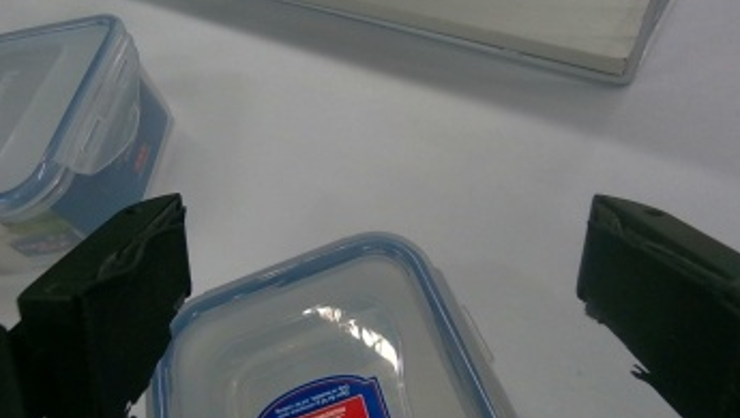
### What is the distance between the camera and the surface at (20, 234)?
0.186 meters

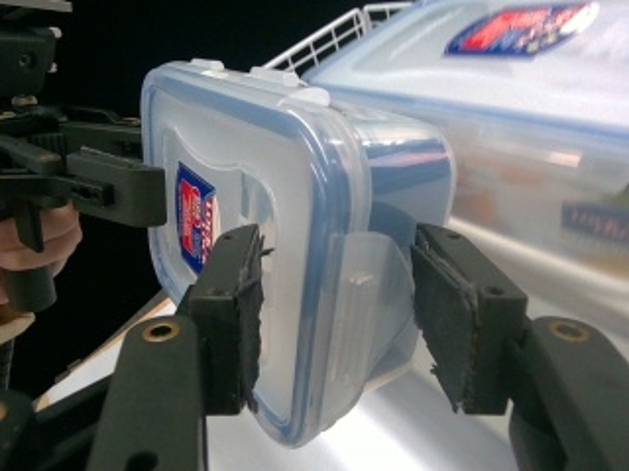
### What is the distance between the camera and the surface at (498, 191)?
0.167 meters

